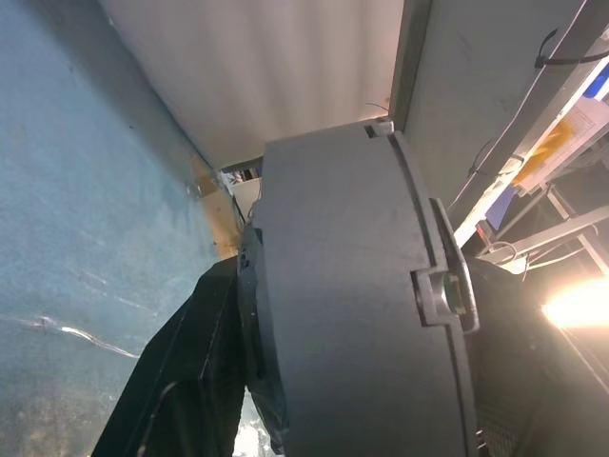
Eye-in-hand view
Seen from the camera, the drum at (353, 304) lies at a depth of 6.6 cm.
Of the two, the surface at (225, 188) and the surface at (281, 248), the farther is the surface at (225, 188).
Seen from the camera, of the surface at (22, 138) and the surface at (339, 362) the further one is the surface at (22, 138).
